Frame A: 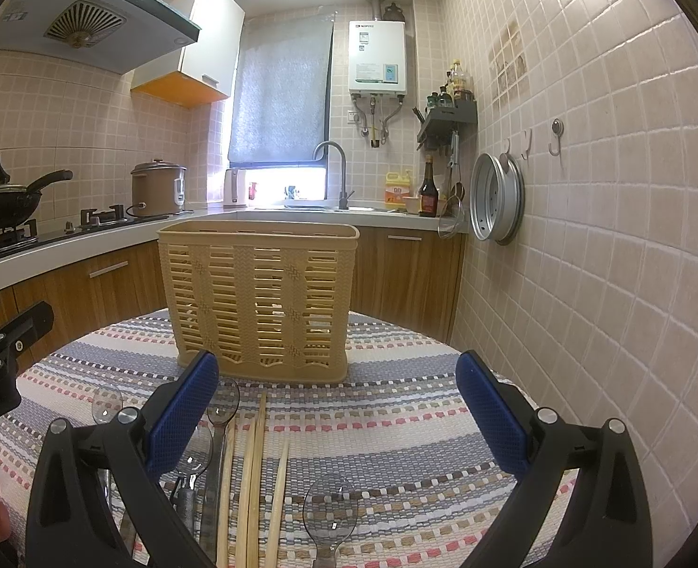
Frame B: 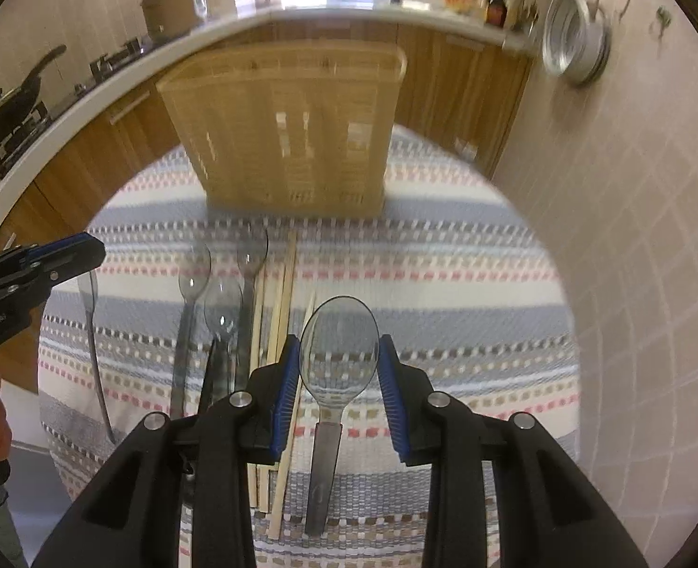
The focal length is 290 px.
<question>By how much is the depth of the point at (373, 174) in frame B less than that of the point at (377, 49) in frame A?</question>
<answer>107.3 cm.</answer>
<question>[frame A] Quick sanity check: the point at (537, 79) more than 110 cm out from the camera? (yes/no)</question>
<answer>No.</answer>
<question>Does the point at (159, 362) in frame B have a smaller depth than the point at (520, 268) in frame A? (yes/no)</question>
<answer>Yes.</answer>
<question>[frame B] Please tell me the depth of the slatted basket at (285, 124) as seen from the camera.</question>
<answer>17.1 cm.</answer>
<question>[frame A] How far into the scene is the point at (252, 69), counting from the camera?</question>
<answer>150.1 cm.</answer>
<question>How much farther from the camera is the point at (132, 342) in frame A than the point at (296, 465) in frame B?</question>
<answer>12.0 cm.</answer>
